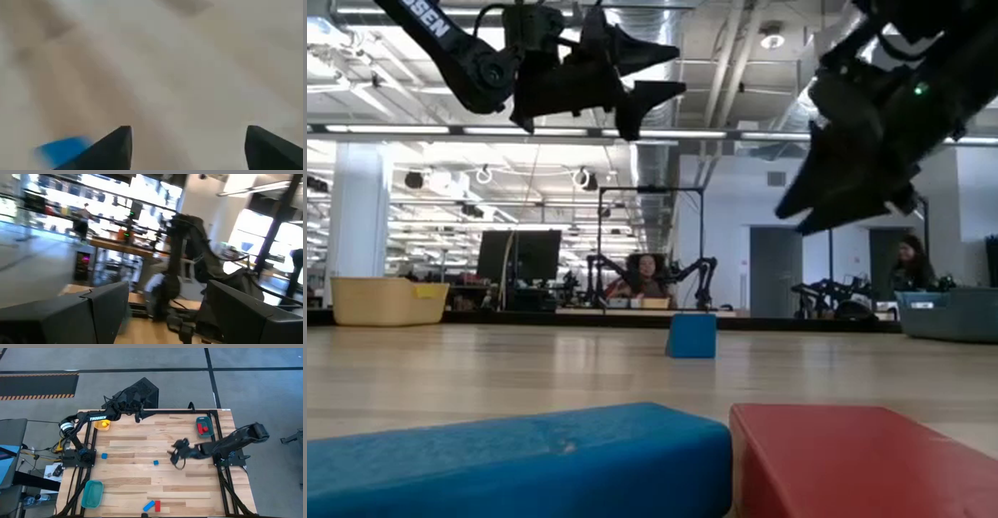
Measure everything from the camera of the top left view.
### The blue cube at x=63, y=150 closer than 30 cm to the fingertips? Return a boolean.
True

